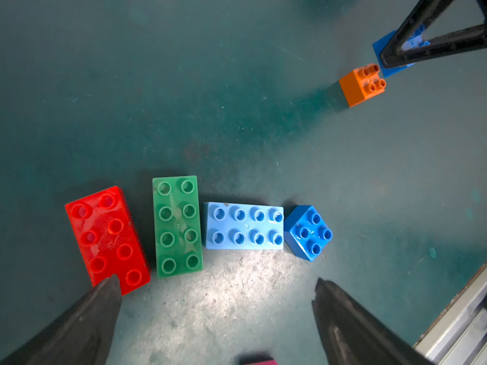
Suppose the red brick at <107, 238> slid a tiny bit right within the picture. Would its on-screen distance from the light blue brick at <244, 225> grow? Answer: no
Is it accurate to tell a viewer of this photo that the green brick at <177, 225> sits on the right side of the dark blue square brick at <308, 232>? Answer: no
Measuring the gap starting at the red brick at <107, 238> and ending at the gripper, which direction would the ruler point, from the camera's view, left or right? Answer: right
